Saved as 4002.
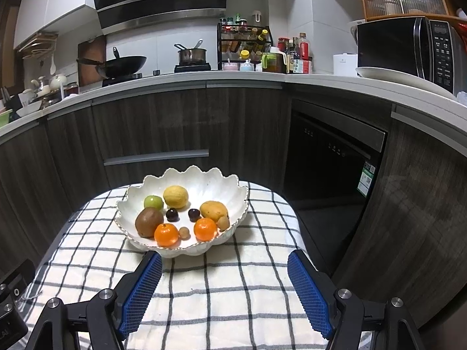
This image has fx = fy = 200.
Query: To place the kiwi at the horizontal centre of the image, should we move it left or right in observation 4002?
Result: right
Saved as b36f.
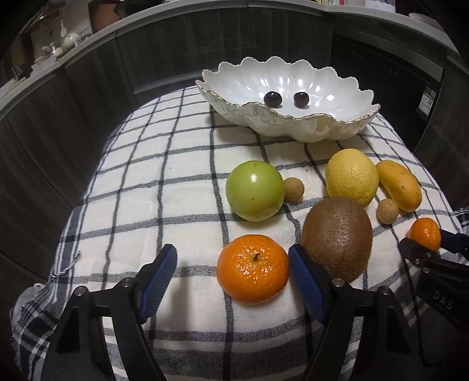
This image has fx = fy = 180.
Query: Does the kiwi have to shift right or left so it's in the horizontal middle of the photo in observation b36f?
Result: left
